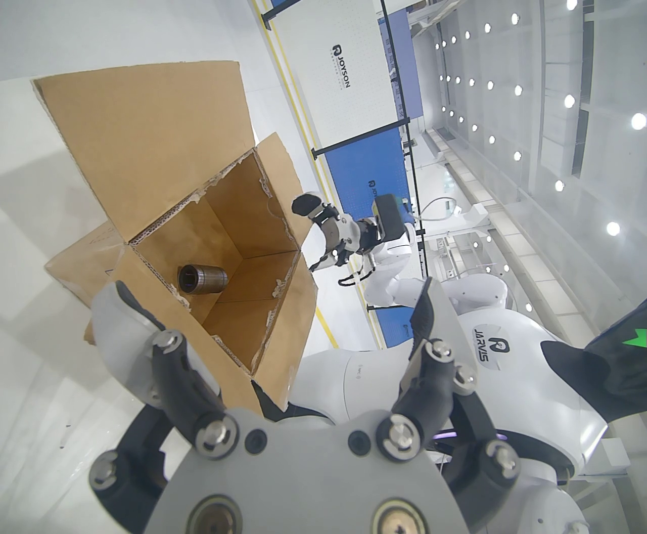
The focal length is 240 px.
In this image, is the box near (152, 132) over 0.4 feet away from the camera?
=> Yes.
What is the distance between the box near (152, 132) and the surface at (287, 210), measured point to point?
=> About 1 foot.
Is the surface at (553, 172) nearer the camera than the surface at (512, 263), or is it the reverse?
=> The surface at (553, 172).
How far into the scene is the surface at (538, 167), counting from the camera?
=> About 15 feet.
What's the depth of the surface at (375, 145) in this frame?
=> About 9 feet.
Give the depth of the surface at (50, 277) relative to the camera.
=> About 1 foot.
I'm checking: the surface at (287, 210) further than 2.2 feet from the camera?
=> No.
